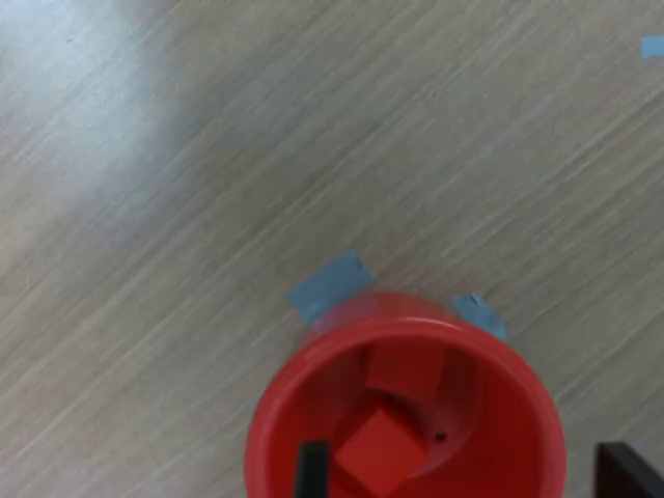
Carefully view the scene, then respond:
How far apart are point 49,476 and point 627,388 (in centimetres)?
24.2

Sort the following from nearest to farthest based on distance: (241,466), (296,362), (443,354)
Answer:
1. (296,362)
2. (443,354)
3. (241,466)

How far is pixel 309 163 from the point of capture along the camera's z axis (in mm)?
249

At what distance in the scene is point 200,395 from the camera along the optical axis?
263 millimetres

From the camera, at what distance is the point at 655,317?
0.259m

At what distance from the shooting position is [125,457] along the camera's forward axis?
0.267 metres

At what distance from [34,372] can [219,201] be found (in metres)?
0.104

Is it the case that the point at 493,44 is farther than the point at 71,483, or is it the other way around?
the point at 71,483

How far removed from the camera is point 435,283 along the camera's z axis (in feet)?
0.840

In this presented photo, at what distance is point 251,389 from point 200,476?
0.044 m

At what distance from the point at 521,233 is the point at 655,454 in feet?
0.363

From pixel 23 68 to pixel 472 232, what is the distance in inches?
7.24

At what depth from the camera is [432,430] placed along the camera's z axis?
0.851 feet

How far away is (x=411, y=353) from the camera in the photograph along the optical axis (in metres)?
0.240

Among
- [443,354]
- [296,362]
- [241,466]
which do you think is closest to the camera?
[296,362]

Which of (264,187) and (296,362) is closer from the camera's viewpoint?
(296,362)

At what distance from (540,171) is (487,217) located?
2.7cm

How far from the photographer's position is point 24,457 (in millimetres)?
267

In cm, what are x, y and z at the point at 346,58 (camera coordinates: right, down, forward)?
(0.6, -7.3, 24.3)

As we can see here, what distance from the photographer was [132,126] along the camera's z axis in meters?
0.246

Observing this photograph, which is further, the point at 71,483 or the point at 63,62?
the point at 71,483

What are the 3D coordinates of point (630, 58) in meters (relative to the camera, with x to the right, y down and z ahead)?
(0.113, -0.073, 0.243)

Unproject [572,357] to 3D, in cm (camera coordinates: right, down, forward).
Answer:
(9.8, 4.4, 26.1)
